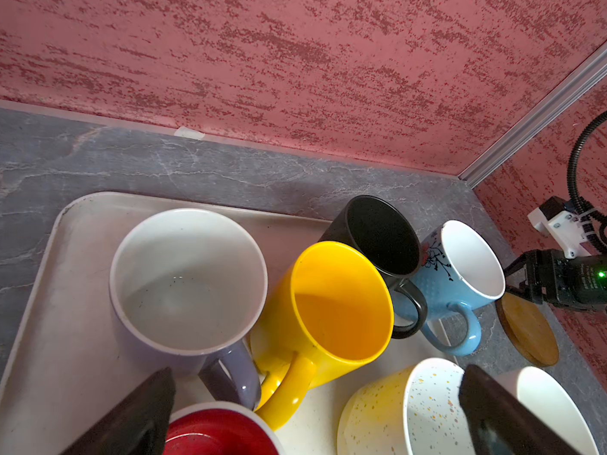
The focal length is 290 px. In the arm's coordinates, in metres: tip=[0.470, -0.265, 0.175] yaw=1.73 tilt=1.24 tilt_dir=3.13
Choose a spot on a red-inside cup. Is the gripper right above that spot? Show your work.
Red-inside cup: at (220, 444)
Spot straight below the gripper: (238, 429)
Error right in the picture: about 0.003 m
Error up in the picture: about 0.000 m
Picture right, in the arm's axes = (cos(yaw), sin(yaw)) = (cos(1.73), sin(1.73)) = (-0.159, 0.987)
Picture up, in the arm's axes = (-sin(yaw), cos(yaw)) = (-0.987, -0.159)
Move = error right * picture right + error up * picture up = 0.003 * (-0.159, 0.987) + 0.000 * (-0.987, -0.159) = (0.000, 0.003) m
New position = tip + move = (0.470, -0.265) + (0.000, 0.003) = (0.470, -0.262) m
Distance to move = sqrt(0.000^2 + 0.003^2) = 0.003 m
Lined up (within 0.02 m)? 0.003 < 0.02, so yes
